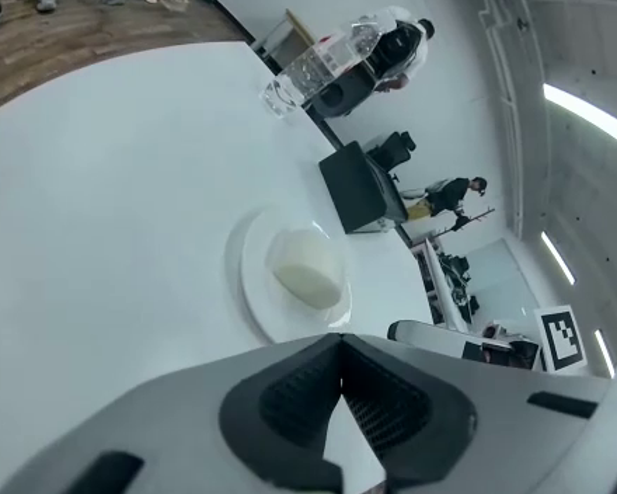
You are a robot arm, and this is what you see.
Which lies at a shorter distance from the camera: point [324, 143] or point [495, 162]? Answer: point [324, 143]
Which lies at a shorter distance from the camera: point [401, 114] or point [373, 195]? Answer: point [373, 195]
Which lies at a shorter distance from the camera: point [188, 110] or point [449, 323]? Answer: point [188, 110]
Taking depth into account, what's the distance between point [373, 195] and point [188, 110] (mm)? Answer: 252 mm
What's the camera's distance to point [358, 44] (mm)? Answer: 200 mm
